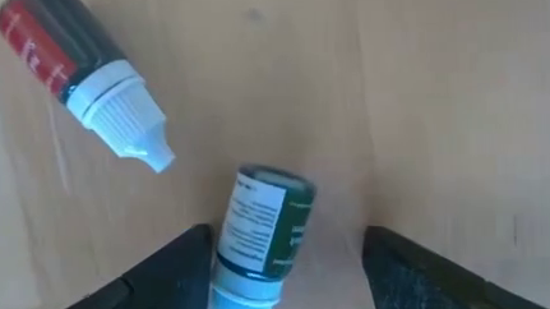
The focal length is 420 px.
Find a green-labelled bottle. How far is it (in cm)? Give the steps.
Pixel: (258, 247)
Opposite edges: (217, 255), (286, 274)
Span in the image = √((286 − 217)² + (274 − 255)²) = 72 px
Actual span ≈ 1.6 cm
Distance from the camera = focal length × actual span ÷ span in the image = 420 × 1.6 ÷ 72 = 9.3 cm
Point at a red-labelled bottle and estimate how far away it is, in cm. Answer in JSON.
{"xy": [73, 54], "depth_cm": 8.9}
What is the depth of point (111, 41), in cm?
9.6
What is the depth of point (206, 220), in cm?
10.9
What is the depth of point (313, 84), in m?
0.103
